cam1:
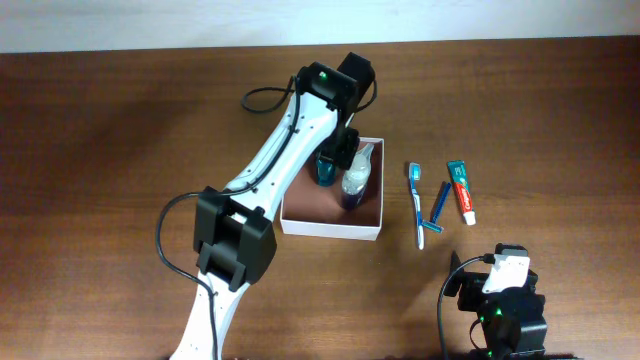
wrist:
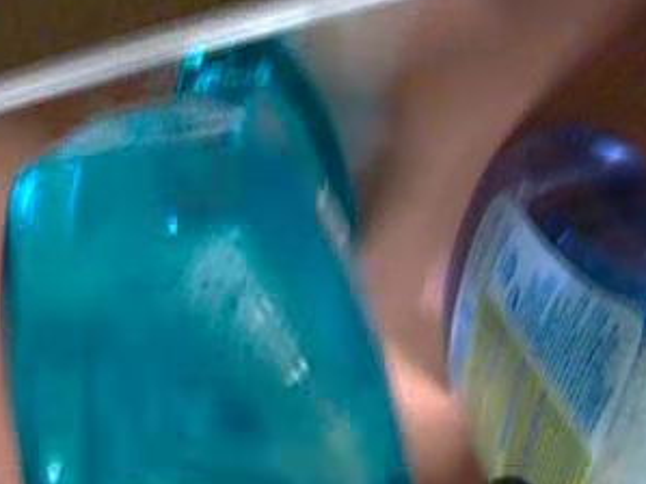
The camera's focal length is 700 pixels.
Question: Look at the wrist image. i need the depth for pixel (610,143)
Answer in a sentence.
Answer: The camera sees pixel (610,143) at a depth of 18.0 centimetres.

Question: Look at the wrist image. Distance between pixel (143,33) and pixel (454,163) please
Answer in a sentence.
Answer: Taking depth into account, pixel (143,33) and pixel (454,163) are 8.8 centimetres apart.

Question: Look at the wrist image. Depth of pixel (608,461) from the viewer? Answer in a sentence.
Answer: Seen from the camera, pixel (608,461) lies at a depth of 9.3 centimetres.

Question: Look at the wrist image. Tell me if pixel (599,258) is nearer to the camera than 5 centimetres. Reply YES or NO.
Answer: NO

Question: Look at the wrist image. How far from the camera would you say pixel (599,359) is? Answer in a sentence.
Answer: In camera coordinates, pixel (599,359) has a depth of 10.1 centimetres.

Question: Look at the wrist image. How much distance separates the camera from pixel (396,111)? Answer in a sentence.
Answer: The camera sees pixel (396,111) at a depth of 18.8 centimetres.

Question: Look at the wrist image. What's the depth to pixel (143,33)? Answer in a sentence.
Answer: The camera sees pixel (143,33) at a depth of 18.0 centimetres.

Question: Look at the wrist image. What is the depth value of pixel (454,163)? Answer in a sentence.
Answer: Along the camera's viewing axis, pixel (454,163) is 19.2 centimetres out.

